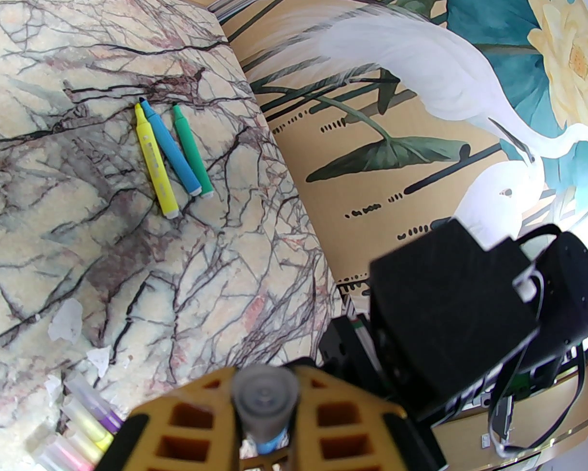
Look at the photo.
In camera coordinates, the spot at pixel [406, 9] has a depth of 49.4 centimetres.
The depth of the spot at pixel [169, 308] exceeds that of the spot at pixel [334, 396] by 19.2 centimetres.
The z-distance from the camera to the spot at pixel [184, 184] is 32.8 centimetres.
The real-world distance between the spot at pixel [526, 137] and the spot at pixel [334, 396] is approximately 71.6 centimetres.
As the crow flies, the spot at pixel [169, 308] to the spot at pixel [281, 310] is 20.7 centimetres.
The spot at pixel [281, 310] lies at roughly 44.5 centimetres from the camera.
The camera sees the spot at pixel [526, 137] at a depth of 52.2 centimetres.
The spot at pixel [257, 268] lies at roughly 41.8 centimetres from the camera.
